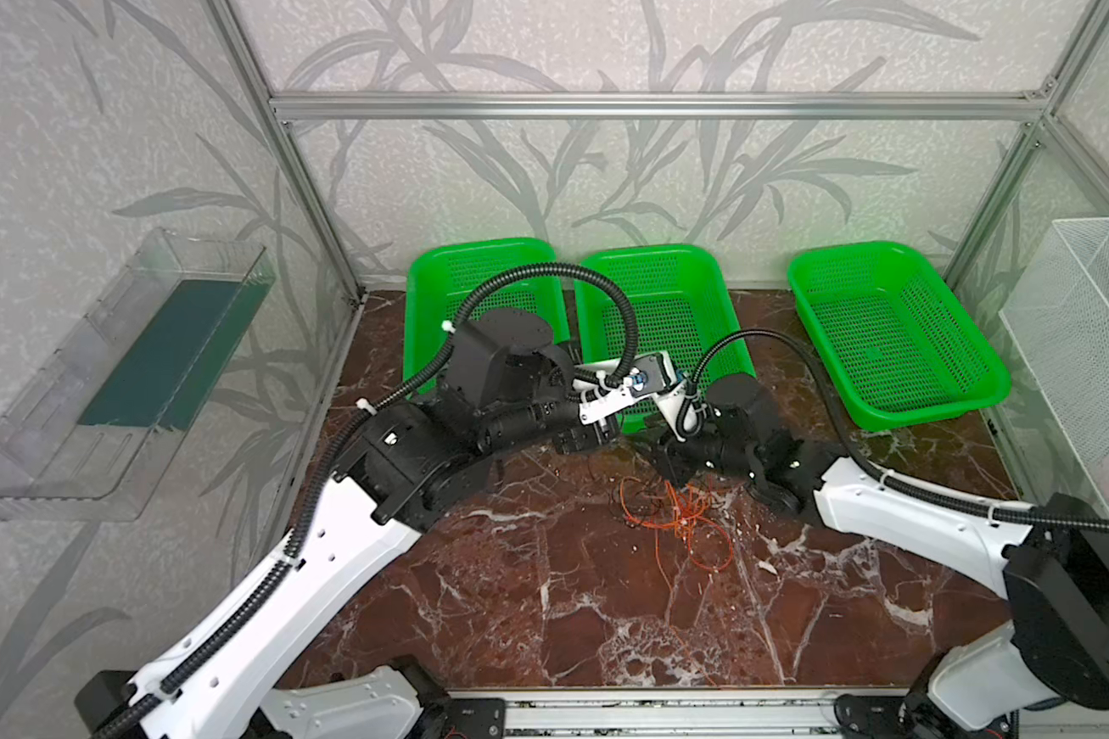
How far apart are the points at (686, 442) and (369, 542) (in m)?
0.407
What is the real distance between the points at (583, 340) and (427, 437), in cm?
59.3
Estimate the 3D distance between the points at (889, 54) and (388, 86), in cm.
76.3
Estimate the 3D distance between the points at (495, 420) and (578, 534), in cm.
48.6
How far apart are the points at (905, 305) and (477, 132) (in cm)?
83.9
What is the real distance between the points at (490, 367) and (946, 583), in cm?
76.7
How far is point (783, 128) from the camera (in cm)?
103.0
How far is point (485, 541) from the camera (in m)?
0.912
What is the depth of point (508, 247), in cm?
118.5
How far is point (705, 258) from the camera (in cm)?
117.8
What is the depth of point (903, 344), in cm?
114.3
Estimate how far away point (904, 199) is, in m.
1.140
